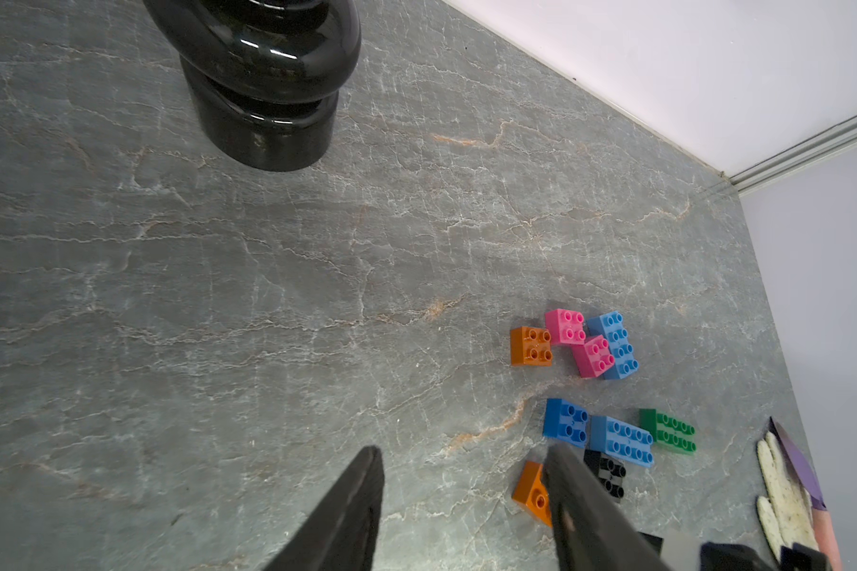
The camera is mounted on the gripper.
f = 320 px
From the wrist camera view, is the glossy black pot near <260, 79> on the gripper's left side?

Yes.

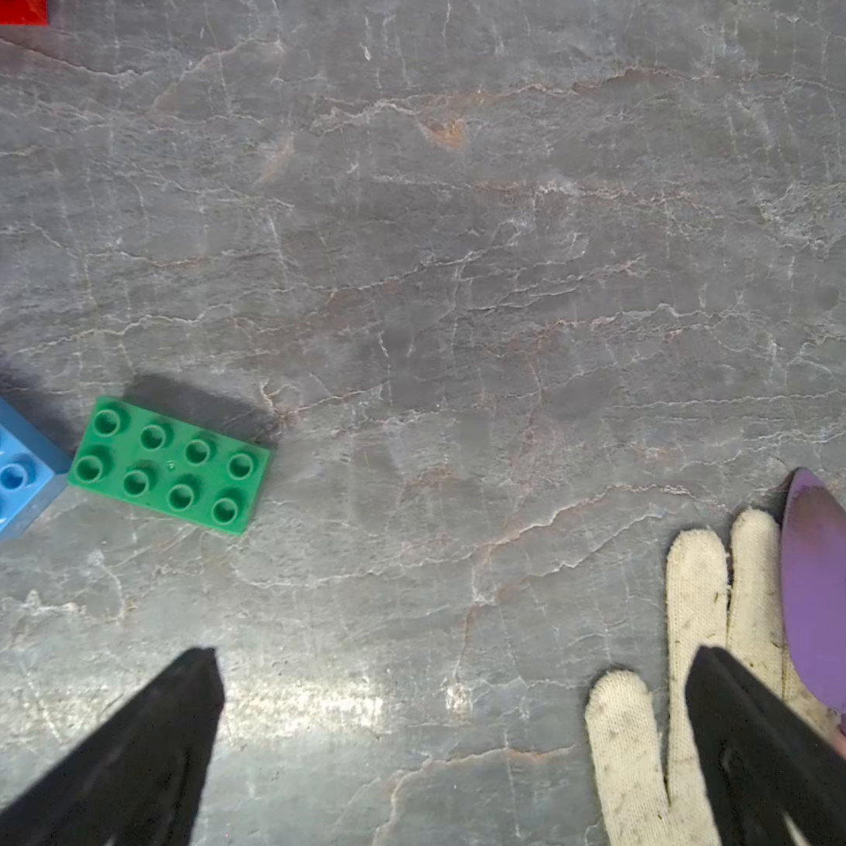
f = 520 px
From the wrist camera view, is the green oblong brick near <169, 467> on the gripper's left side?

Yes.

